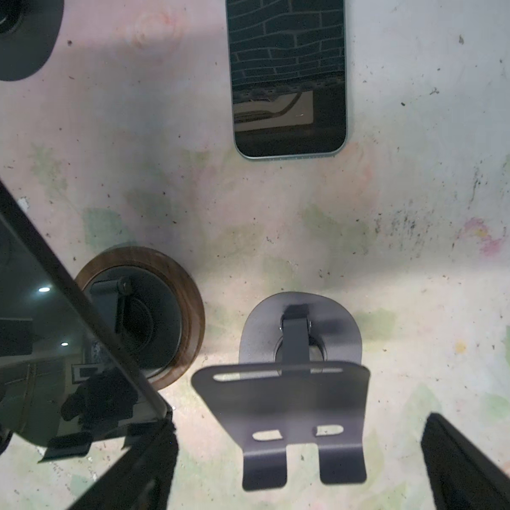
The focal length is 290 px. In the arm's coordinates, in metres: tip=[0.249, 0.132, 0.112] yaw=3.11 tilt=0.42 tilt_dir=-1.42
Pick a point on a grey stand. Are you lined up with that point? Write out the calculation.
Grey stand: pixel (298, 399)
Where the gripper would land: (294, 416)
Error right in the picture ~ 0.002 m
Error up in the picture ~ 0.009 m
Picture right, in the arm's axes = (cos(yaw), sin(yaw)) = (cos(3.11), sin(3.11)) = (-1.000, 0.032)
Picture up, in the arm's axes = (-sin(yaw), cos(yaw)) = (-0.032, -1.000)
Move = error right * picture right + error up * picture up = 0.002 * (-1.000, 0.032) + 0.009 * (-0.032, -1.000) = (-0.002, -0.009) m
New position = tip + move = (0.249, 0.132) + (-0.002, -0.009) = (0.247, 0.123) m
Length of the move = sqrt((-0.002)**2 + (-0.009)**2) = 0.009 m
Lined up (within 0.02 m)? 0.009 < 0.02, so yes
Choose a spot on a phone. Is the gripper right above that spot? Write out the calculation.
Phone: pixel (287, 36)
Where the gripper would land: (294, 416)
Error right in the picture ~ -0.010 m
Error up in the picture ~ 0.177 m
Picture right, in the arm's axes = (cos(yaw), sin(yaw)) = (cos(3.11), sin(3.11)) = (-1.000, 0.032)
Picture up, in the arm's axes = (-sin(yaw), cos(yaw)) = (-0.032, -1.000)
Move = error right * picture right + error up * picture up = -0.010 * (-1.000, 0.032) + 0.177 * (-0.032, -1.000) = (0.004, -0.177) m
New position = tip + move = (0.249, 0.132) + (0.004, -0.177) = (0.253, -0.045) m
Length of the move = sqrt(0.004**2 + (-0.177)**2) = 0.177 m
Lined up (within 0.02 m)? 0.177 >= 0.02, so no
